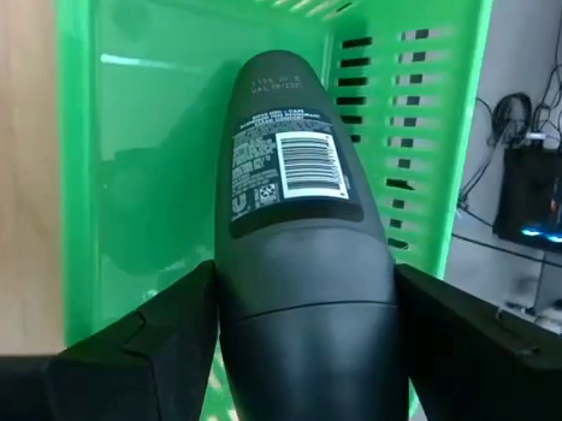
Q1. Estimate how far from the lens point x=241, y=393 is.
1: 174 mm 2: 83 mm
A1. 2

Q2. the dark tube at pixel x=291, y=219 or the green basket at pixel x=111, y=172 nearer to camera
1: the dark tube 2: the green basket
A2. 1

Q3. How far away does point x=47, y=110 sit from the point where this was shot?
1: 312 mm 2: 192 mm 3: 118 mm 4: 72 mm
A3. 3

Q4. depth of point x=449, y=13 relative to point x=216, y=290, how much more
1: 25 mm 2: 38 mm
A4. 2

